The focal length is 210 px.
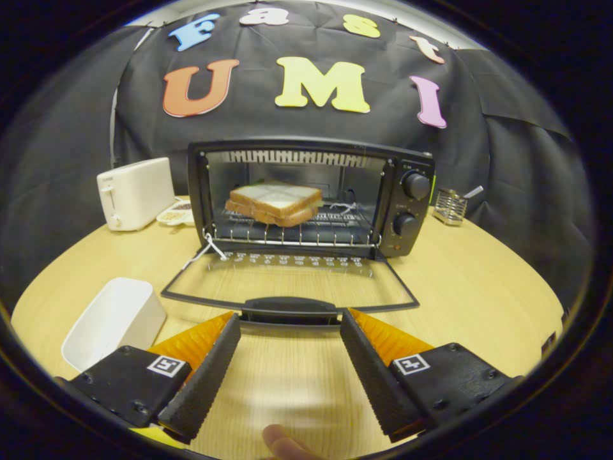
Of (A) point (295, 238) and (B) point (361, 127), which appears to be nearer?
(A) point (295, 238)

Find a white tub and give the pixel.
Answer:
(115,319)

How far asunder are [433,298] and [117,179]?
0.595 m

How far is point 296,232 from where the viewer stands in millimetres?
298

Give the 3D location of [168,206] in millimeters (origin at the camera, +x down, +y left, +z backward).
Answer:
(-79, 367, -472)

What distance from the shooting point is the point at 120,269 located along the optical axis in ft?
0.744

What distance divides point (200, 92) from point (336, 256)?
2.565 feet

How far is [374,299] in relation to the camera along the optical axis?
0.220 m

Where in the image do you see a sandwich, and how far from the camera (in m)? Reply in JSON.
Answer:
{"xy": [274, 202], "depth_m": 0.255}

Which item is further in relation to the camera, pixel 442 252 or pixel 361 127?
pixel 361 127

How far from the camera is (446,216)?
0.510 meters

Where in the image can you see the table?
(470, 287)

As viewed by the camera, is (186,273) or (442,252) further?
(442,252)

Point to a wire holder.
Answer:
[449, 206]

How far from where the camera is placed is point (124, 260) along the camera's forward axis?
0.833 ft

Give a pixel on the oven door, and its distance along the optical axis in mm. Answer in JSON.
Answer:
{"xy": [290, 281], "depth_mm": 250}

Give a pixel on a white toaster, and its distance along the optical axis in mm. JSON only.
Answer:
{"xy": [135, 193], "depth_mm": 325}

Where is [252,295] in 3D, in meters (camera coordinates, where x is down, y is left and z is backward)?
(0.084, 0.060, -0.218)

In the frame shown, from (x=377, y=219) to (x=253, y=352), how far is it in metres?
0.233

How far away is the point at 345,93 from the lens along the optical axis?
1.944 feet

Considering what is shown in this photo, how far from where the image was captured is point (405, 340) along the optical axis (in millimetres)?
93

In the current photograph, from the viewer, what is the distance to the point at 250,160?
0.806ft

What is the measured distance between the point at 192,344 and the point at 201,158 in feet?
0.763
